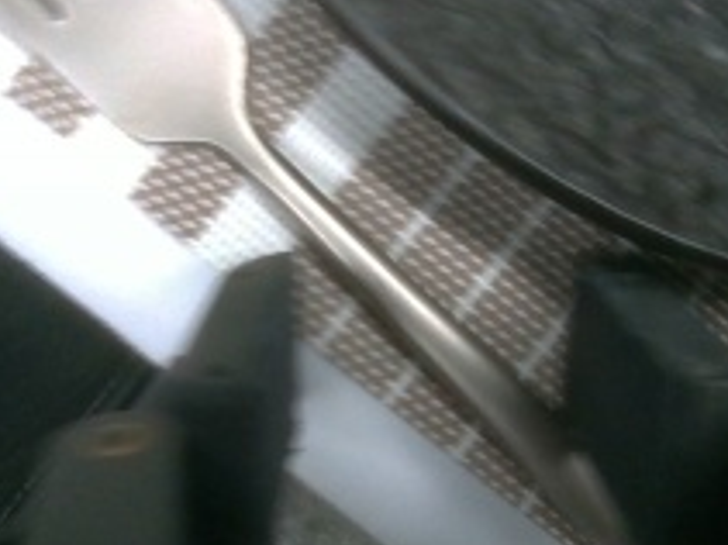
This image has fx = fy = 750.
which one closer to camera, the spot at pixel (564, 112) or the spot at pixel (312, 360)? the spot at pixel (564, 112)
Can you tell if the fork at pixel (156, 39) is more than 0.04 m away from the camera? yes
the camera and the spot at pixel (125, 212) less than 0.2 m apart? yes
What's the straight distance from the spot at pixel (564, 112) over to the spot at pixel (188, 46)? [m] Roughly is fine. 0.05 m
